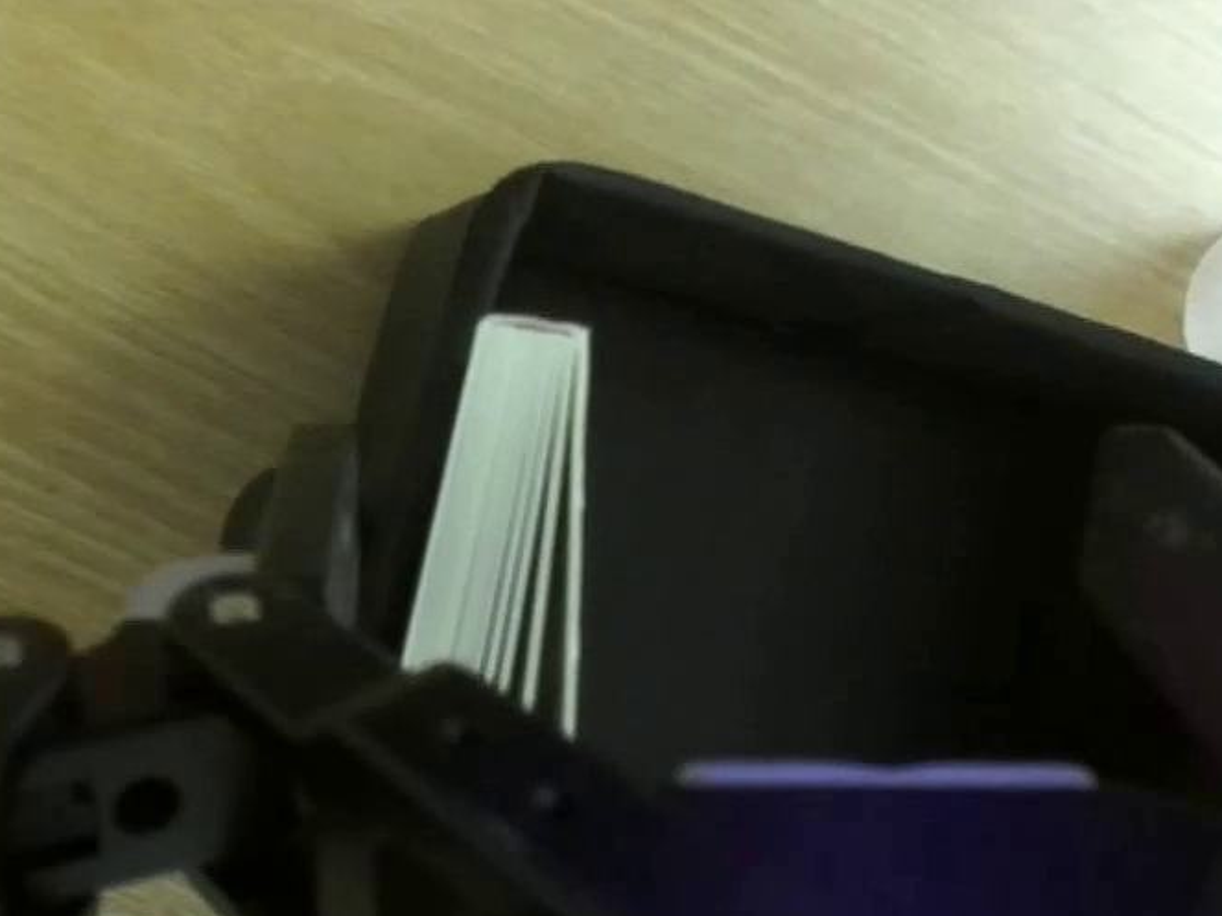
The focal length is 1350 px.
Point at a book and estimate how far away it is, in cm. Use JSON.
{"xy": [509, 480], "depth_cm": 16.3}
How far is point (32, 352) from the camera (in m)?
0.24
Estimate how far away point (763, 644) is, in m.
0.28
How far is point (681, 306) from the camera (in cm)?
27.3
